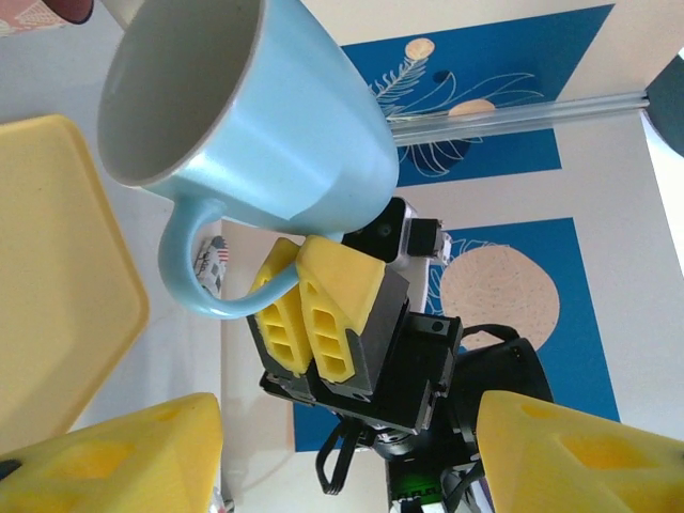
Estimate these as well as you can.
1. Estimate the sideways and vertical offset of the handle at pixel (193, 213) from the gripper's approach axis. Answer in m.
left by 0.046 meters, then up by 0.029 meters
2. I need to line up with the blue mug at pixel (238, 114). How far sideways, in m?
left by 0.030 meters
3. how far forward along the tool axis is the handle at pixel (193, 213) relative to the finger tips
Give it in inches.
1.9 inches
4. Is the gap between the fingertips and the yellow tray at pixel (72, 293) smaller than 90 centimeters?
yes
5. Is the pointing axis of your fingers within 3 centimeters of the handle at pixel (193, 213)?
no
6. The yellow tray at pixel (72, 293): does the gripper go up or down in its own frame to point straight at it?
down
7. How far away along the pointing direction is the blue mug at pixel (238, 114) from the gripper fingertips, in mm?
47 millimeters
